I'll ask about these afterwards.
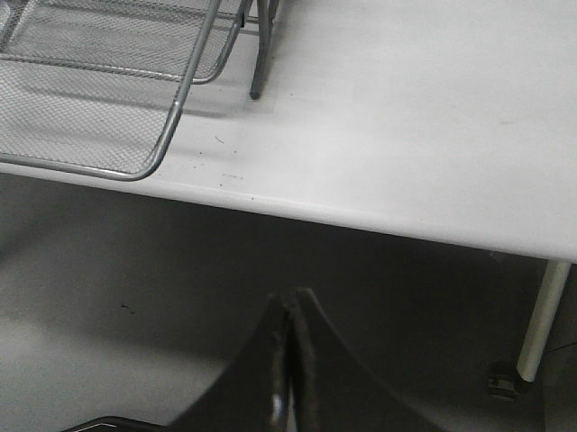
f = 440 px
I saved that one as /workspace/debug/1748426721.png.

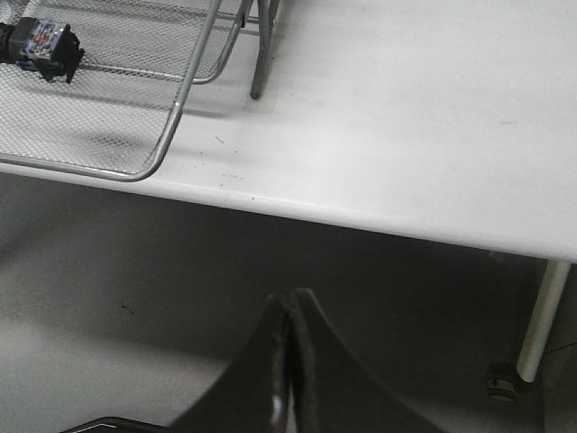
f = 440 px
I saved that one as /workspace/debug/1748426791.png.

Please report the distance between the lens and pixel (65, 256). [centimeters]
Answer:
Approximately 117.9 centimetres.
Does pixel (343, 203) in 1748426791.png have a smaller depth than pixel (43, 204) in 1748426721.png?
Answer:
Yes.
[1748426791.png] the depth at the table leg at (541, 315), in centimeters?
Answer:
Approximately 85.7 centimetres.
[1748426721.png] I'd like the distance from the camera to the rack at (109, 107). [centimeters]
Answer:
Approximately 44.6 centimetres.
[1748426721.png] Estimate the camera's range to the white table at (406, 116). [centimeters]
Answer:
Approximately 43.3 centimetres.
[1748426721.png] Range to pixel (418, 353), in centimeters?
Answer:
Approximately 102.3 centimetres.
